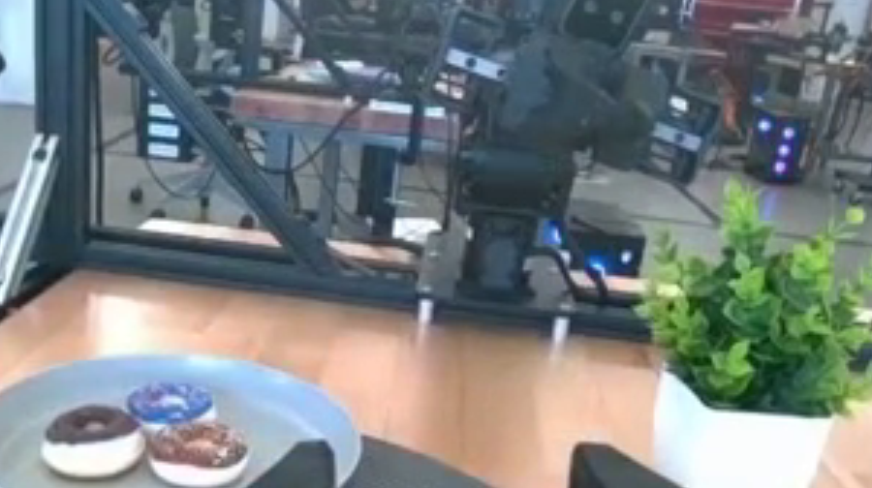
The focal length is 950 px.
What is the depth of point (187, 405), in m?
0.503
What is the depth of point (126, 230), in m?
0.824
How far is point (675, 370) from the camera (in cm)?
48.3
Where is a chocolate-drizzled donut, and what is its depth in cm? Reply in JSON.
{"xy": [91, 440], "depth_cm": 46.3}
